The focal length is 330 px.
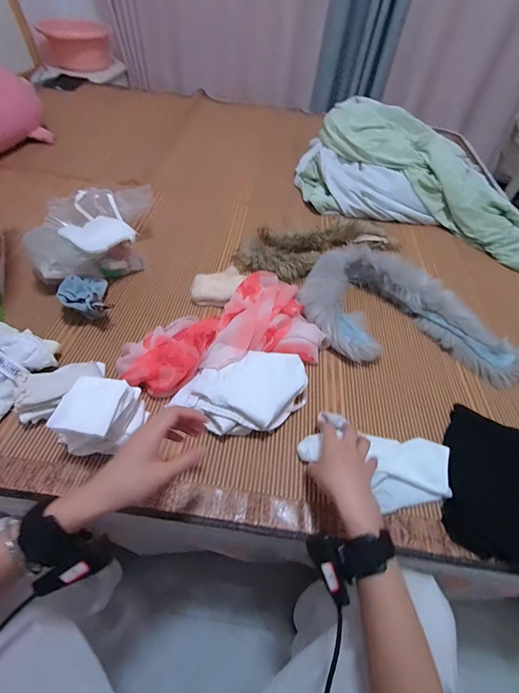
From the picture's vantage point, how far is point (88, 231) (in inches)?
27.91

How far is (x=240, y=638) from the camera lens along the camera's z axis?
2.562 feet

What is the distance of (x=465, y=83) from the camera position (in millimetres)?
1734

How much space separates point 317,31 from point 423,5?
0.505 metres

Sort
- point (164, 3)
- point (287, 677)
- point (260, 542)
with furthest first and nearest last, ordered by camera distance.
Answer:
1. point (164, 3)
2. point (260, 542)
3. point (287, 677)

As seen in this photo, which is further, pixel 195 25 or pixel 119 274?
pixel 195 25

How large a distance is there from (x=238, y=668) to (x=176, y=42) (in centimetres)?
250.1

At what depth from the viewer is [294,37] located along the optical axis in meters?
1.689

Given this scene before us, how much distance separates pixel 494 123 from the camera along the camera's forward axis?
1753mm

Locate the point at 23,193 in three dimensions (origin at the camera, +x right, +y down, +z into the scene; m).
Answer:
(-0.730, -0.473, 1.036)

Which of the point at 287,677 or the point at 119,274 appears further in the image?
the point at 119,274

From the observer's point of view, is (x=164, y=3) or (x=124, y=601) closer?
(x=124, y=601)

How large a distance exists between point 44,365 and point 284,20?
79.43 inches

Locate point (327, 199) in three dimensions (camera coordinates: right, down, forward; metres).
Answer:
(0.205, -0.443, 1.010)

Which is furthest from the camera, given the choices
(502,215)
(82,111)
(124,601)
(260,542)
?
(82,111)

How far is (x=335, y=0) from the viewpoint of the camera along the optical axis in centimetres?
158.2

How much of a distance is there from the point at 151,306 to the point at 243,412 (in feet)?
1.200

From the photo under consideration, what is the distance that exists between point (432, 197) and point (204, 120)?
3.107 feet

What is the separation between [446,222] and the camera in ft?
3.292

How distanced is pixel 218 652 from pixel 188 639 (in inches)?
2.92

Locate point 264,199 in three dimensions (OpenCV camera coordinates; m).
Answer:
(0.016, -0.459, 1.045)

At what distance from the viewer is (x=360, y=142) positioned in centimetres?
108.0

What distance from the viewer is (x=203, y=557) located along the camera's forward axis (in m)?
0.897
